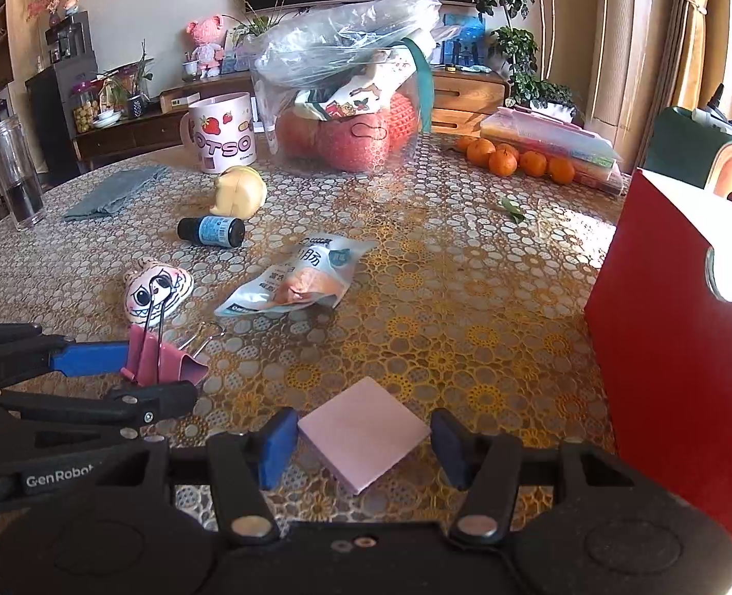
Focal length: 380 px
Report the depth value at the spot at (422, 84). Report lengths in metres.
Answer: 0.315 m
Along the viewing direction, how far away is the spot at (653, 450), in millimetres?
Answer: 122 mm
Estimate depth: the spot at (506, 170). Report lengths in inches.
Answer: 16.2 in
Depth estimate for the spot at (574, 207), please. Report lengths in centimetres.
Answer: 36.8 cm
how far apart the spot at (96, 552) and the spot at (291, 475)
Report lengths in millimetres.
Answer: 124 mm
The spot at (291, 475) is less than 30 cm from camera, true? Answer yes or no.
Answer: Yes
